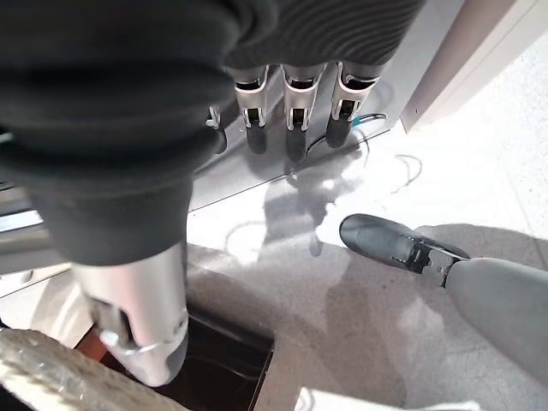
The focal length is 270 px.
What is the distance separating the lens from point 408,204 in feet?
1.637

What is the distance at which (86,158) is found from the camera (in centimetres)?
4.9

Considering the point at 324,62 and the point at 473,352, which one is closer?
the point at 324,62

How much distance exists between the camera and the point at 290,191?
0.547 metres

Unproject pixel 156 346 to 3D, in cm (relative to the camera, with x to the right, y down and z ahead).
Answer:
(-3.1, 3.7, 7.9)

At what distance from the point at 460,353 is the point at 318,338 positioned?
0.244 meters

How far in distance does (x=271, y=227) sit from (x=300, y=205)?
0.073 meters

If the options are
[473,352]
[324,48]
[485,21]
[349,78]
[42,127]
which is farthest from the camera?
[473,352]

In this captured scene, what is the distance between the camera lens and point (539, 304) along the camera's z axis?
16.3cm

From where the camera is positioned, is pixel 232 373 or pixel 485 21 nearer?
pixel 485 21

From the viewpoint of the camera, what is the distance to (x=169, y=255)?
0.069 metres

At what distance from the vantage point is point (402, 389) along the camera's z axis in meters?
0.500

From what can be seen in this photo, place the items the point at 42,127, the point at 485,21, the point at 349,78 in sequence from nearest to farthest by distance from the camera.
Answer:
1. the point at 42,127
2. the point at 349,78
3. the point at 485,21

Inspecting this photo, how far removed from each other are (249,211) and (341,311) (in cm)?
26.7

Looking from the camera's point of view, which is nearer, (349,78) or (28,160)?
(28,160)

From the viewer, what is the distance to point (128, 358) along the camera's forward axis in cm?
7.9

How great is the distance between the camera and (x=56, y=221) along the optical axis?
0.182 ft

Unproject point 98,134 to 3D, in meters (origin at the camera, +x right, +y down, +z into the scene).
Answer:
(-0.028, -0.015, 0.047)

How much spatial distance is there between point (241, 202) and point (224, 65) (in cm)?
48.8

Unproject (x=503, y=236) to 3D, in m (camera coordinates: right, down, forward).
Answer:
(0.413, 0.031, 0.463)

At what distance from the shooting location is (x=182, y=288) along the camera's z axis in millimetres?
80

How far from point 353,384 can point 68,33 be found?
621 mm

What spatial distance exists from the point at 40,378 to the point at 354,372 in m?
0.506
